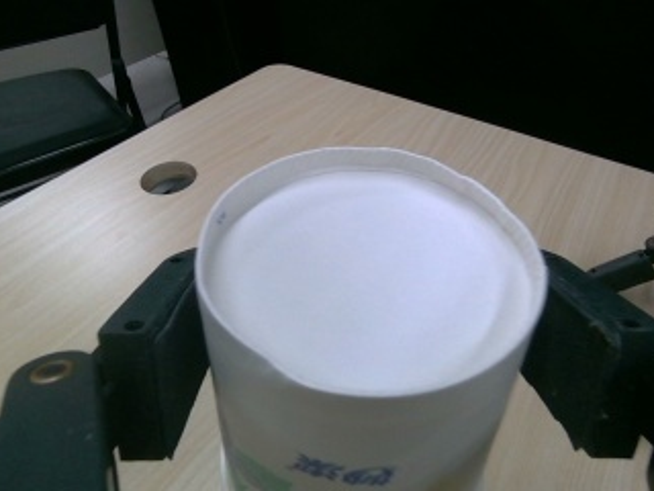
Determine whether the point at column 111, row 33 or the point at column 252, row 82 is closer to the camera. Answer in a sentence.
The point at column 252, row 82 is nearer the lens.
Determine whether the point at column 45, row 95 or the point at column 644, row 187 is closer to the camera. Answer in a sentence.
The point at column 644, row 187 is nearer the lens.
Determine whether the point at column 189, row 209 or the point at column 72, row 150 is closer to the camera. Answer in a sentence.
The point at column 189, row 209 is nearer the lens.
How far is the point at column 579, row 131 from me, looking through this camera? No need to be exact. Tell me briefly.
844 millimetres or so.
